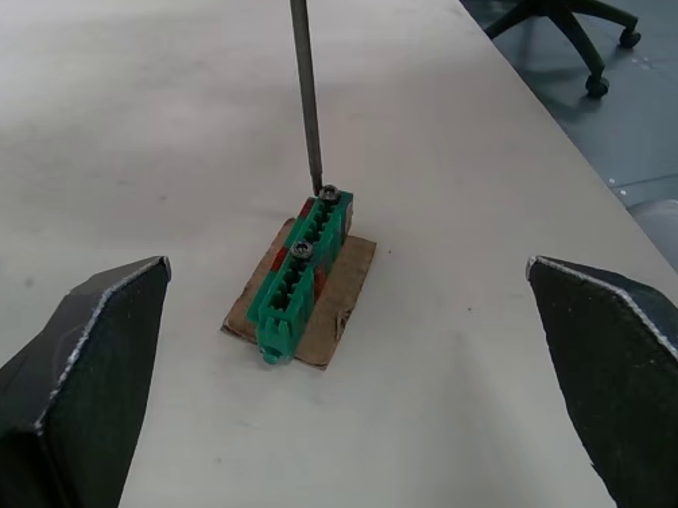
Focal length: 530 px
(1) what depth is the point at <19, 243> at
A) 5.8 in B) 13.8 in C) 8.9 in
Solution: A)
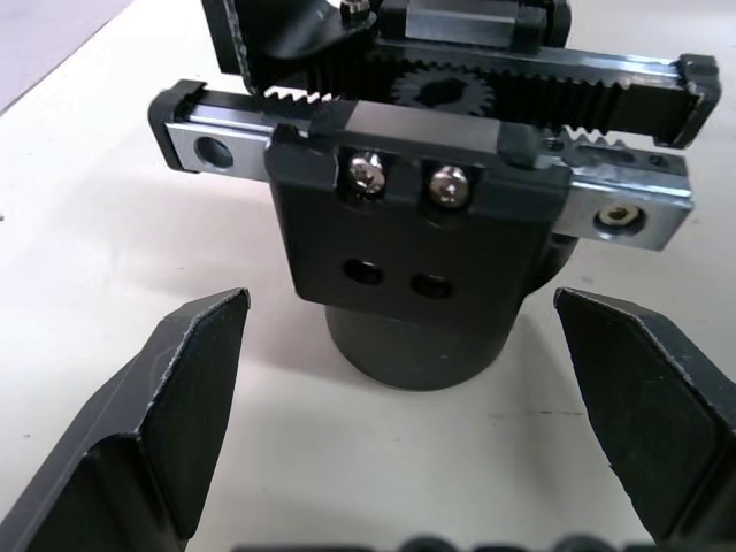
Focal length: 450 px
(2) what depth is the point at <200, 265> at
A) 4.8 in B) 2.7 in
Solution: A)
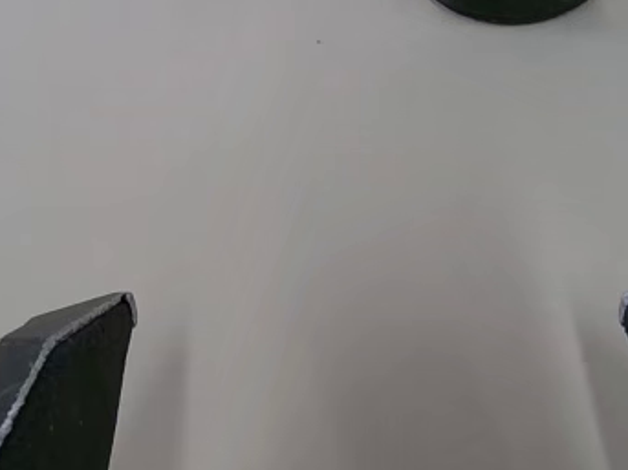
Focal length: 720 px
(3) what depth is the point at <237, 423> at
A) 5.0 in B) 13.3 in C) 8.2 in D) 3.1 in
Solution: A)
